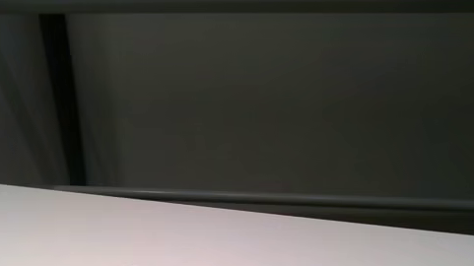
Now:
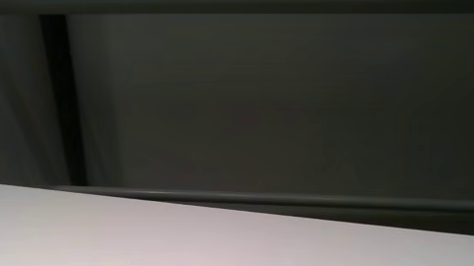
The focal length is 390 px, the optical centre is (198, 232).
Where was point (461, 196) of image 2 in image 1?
[462, 195]
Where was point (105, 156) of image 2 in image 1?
[105, 155]
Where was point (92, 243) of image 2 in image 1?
[91, 243]
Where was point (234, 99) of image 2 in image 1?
[233, 99]
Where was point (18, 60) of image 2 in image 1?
[17, 60]
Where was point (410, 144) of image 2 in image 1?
[410, 143]
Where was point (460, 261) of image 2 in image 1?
[461, 260]
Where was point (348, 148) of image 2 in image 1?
[348, 147]
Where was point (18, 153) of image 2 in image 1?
[17, 153]
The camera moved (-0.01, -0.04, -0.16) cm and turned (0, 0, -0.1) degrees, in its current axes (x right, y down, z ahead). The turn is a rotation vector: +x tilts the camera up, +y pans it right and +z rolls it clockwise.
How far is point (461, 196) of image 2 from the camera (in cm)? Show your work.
Match in image 1: (462, 195)
Lens distortion: small
Without the rotation = (462, 195) rotated by (0, 0, 0.1) degrees = (462, 195)
Parallax in x = 462 - 461 = 1 px, too small to triangulate
Estimated depth ≈ 92.4 cm
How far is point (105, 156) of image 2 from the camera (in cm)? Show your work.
Match in image 1: (105, 155)
Lens distortion: small
Without the rotation = (105, 155) rotated by (0, 0, 0.1) degrees = (105, 155)
Parallax in y = 155 - 156 = -1 px, too small to triangulate
Estimated depth ≈ 96.9 cm
